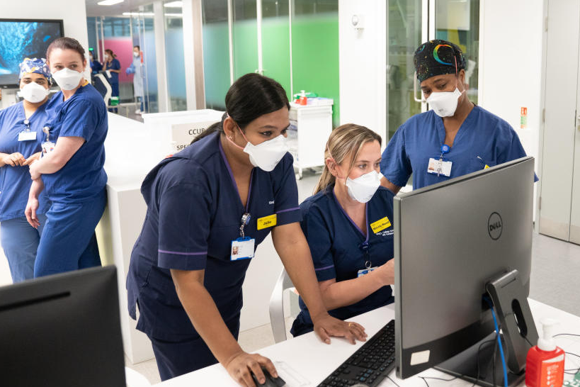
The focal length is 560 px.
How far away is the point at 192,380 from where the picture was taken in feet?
4.65

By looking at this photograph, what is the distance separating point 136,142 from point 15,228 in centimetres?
140

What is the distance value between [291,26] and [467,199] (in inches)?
271

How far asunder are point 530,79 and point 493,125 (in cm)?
275

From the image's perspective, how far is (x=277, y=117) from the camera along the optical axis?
5.10 feet

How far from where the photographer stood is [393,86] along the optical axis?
6.26 meters

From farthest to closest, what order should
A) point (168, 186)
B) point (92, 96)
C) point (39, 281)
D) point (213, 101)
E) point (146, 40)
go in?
point (146, 40) → point (213, 101) → point (92, 96) → point (168, 186) → point (39, 281)

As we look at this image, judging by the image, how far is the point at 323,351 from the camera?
5.04ft

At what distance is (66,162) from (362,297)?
1609 millimetres

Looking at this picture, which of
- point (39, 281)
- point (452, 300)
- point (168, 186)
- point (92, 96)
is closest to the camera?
point (39, 281)

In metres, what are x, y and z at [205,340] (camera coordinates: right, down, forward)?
(-0.21, 0.37, 1.45)

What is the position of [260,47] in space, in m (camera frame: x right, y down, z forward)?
(-0.45, -2.21, 8.50)

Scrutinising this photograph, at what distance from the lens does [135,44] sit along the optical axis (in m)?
14.4

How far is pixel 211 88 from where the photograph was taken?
33.7 ft

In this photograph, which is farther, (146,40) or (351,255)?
(146,40)

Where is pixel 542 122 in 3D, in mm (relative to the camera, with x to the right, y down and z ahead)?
(2055, -574, 4509)

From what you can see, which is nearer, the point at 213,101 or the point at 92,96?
the point at 92,96

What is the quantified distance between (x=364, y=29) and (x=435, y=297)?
18.5 ft

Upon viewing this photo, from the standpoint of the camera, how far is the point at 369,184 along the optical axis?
5.94ft

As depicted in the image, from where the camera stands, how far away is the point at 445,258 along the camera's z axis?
3.91 feet

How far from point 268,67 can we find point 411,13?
9.93ft

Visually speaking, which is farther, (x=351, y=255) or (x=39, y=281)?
(x=351, y=255)

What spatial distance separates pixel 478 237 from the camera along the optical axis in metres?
1.26
